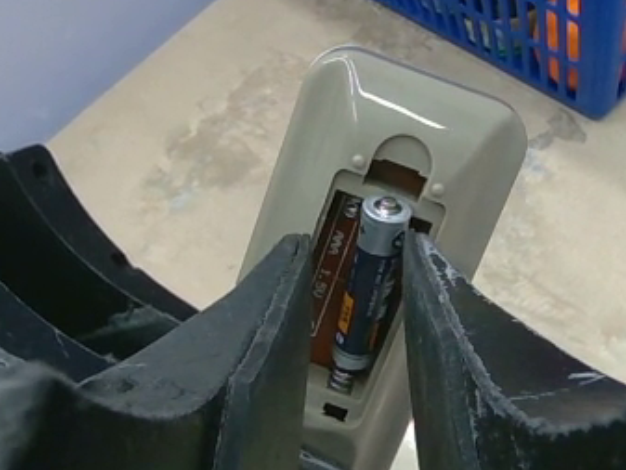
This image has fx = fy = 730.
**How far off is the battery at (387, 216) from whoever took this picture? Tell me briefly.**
About 0.14 metres from the camera.

